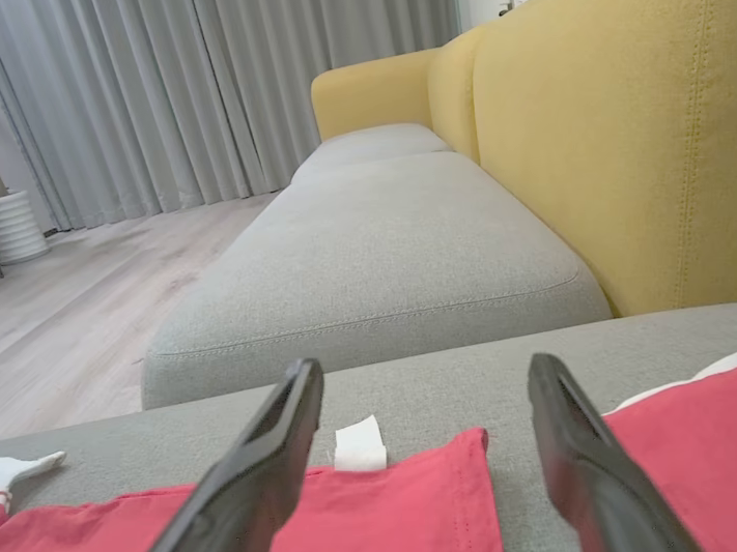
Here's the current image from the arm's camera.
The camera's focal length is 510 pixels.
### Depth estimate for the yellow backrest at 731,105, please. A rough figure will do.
0.42 m

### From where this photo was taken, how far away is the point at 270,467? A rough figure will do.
0.08 m

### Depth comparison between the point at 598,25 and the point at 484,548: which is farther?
the point at 598,25

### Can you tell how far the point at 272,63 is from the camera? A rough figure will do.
3.48 m

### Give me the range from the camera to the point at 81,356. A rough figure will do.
1.55 m

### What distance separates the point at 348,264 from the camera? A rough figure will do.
0.65 m

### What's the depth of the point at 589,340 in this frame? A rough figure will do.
0.36 m

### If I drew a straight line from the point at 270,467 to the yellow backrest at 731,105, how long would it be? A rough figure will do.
0.50 m

